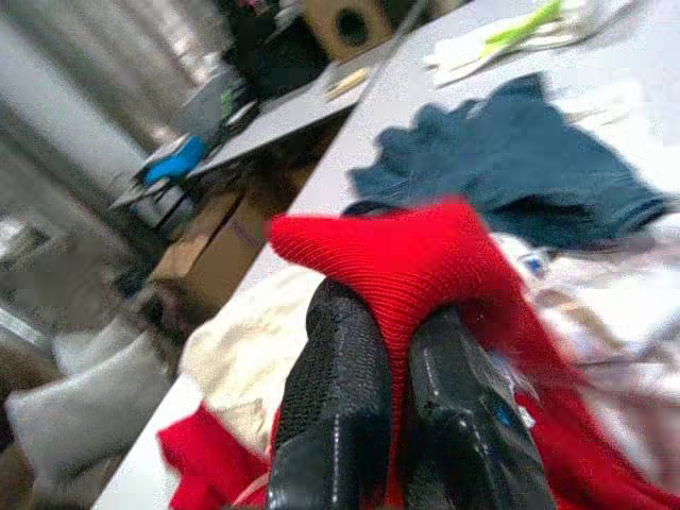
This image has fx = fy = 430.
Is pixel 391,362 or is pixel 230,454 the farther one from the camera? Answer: From the camera's viewpoint, the farther of pixel 391,362 and pixel 230,454 is pixel 230,454.
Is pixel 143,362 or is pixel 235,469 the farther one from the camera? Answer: From the camera's viewpoint, the farther of pixel 143,362 and pixel 235,469 is pixel 143,362.
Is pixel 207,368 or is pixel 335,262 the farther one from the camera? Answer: From the camera's viewpoint, the farther of pixel 207,368 and pixel 335,262 is pixel 207,368.
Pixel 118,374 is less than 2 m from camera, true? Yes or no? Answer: yes
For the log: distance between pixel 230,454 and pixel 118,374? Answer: The vector from pixel 230,454 to pixel 118,374 has a length of 0.741 m.
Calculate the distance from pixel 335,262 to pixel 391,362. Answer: Measured in 3D, the distance from pixel 335,262 to pixel 391,362 is 0.021 m.
